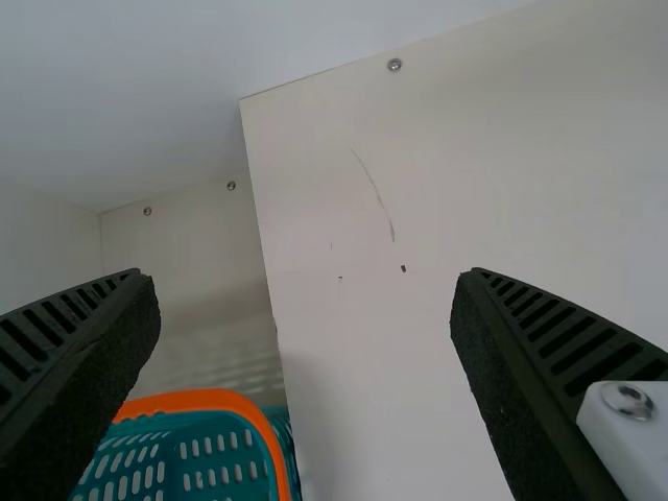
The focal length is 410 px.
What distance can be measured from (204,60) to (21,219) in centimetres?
32.6

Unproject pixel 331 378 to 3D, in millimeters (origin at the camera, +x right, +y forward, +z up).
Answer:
(-2, 358, -118)

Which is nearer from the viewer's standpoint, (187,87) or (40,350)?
(40,350)

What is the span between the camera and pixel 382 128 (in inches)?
15.99

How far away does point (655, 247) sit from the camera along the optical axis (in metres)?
0.326

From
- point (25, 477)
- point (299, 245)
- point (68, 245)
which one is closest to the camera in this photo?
point (25, 477)

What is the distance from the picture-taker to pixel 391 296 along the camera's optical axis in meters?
0.364

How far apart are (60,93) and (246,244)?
0.274 metres

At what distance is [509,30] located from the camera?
1.312 feet

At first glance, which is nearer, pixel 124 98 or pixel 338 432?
pixel 338 432

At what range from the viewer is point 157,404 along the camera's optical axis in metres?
0.340

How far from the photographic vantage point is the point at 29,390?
0.070 m

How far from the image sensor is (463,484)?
0.317 m

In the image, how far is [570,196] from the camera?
35.1 centimetres

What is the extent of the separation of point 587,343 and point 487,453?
291 mm

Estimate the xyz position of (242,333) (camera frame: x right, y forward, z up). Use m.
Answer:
(-0.122, 0.542, -0.119)

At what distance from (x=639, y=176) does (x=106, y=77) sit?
48.8cm
